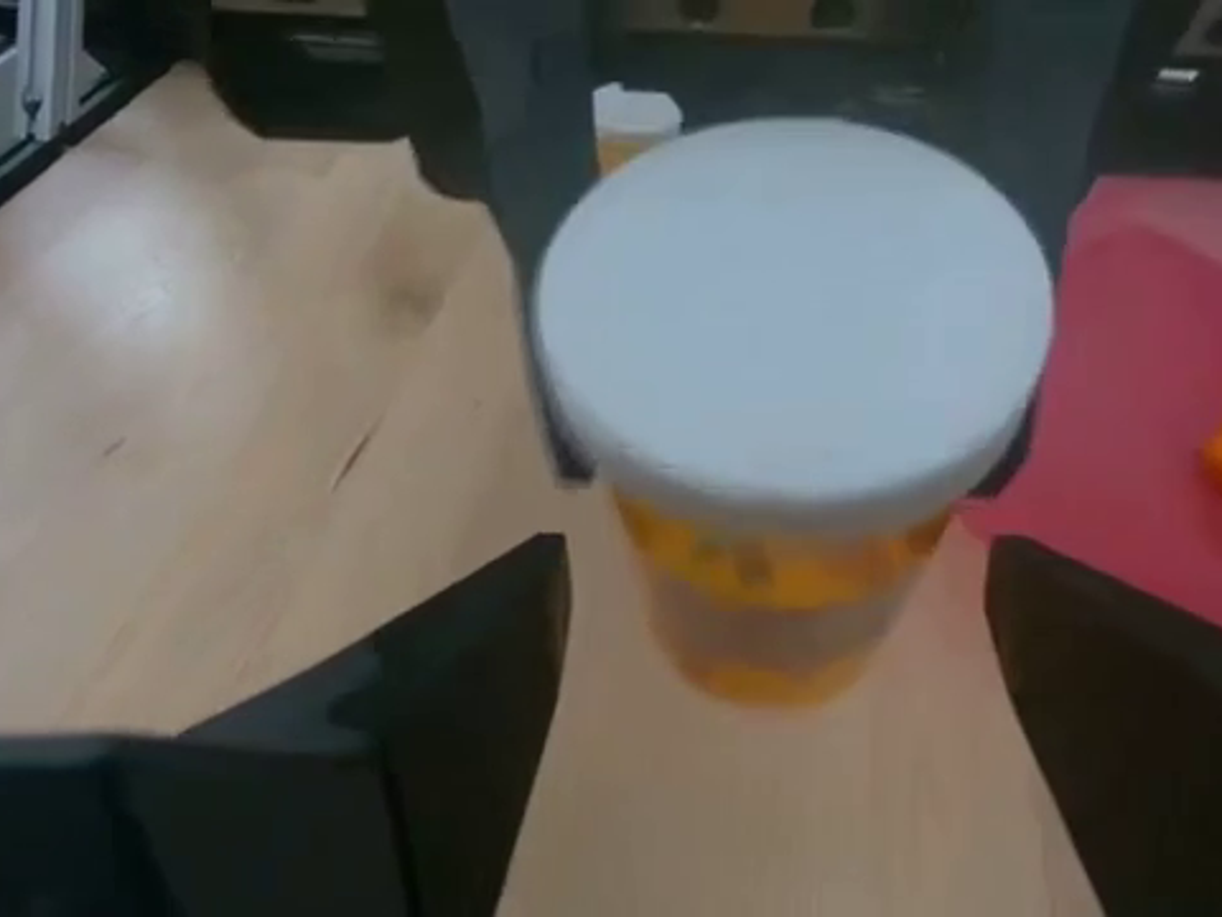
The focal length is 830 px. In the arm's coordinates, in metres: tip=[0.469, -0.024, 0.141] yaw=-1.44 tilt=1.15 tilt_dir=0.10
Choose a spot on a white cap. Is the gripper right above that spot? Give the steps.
White cap: pixel (793, 281)
Spot straight below the gripper: (777, 598)
Offset right in the image ~ -0.005 m
Offset up in the image ~ 0.001 m
Image right, in the arm's axes = (cos(yaw), sin(yaw)) = (cos(-1.44), sin(-1.44)) = (0.130, -0.991)
Image up, in the arm's axes = (-sin(yaw), cos(yaw)) = (0.991, 0.130)
Move = offset right * image right + offset up * image up = -0.005 * (0.130, -0.991) + 0.001 * (0.991, 0.130) = (0.000, 0.005) m
Target = tip + move = (0.469, -0.024) + (0.000, 0.005) = (0.469, -0.019) m
Length of the move = sqrt(0.000**2 + 0.005**2) = 0.005 m
Lined up (within 0.02 m)? 0.005 < 0.02, so yes
